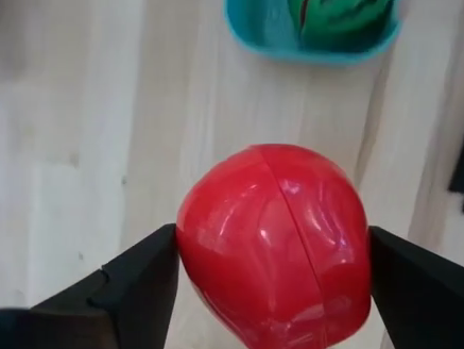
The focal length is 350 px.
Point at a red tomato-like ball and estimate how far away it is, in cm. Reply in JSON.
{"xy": [271, 234], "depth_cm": 8.4}
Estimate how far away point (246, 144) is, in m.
0.276
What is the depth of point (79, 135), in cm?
30.3
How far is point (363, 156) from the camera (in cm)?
26.1
